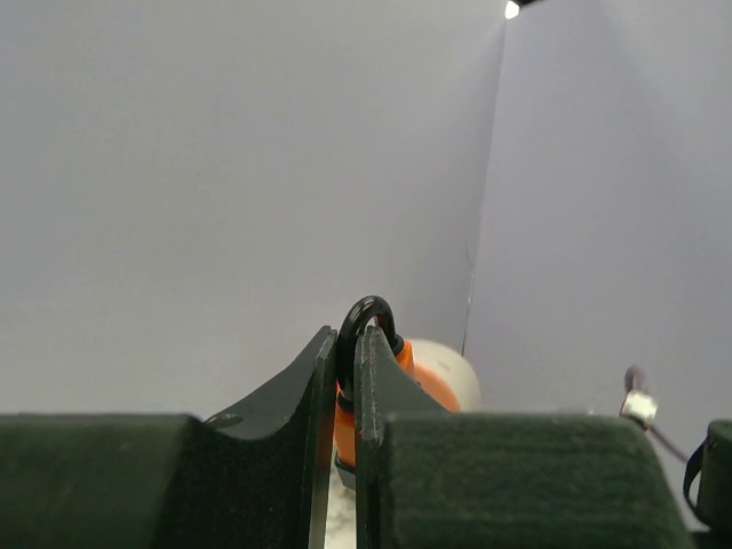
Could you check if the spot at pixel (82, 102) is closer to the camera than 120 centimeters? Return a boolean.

True

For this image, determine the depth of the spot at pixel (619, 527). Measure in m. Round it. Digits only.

0.03

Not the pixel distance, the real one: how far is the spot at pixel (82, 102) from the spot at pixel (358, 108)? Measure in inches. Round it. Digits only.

16

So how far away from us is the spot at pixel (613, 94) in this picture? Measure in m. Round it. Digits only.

0.80

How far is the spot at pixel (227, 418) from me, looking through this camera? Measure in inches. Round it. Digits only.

3

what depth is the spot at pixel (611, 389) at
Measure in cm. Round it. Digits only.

79

